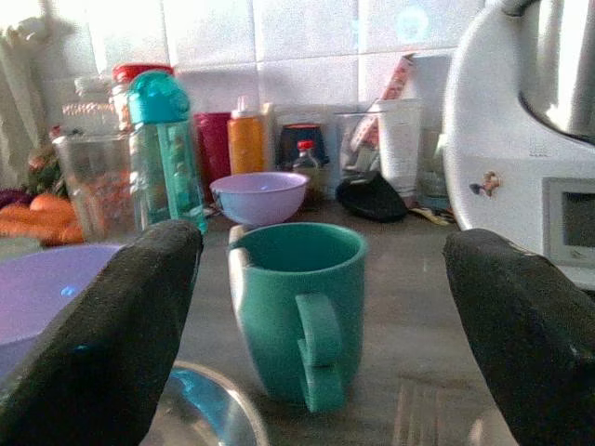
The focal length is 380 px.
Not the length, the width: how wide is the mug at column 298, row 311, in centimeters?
About 7 centimeters.

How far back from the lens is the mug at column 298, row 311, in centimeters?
The camera is 19 centimeters from the mug at column 298, row 311.

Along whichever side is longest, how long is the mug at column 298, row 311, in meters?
Around 0.11 meters long.

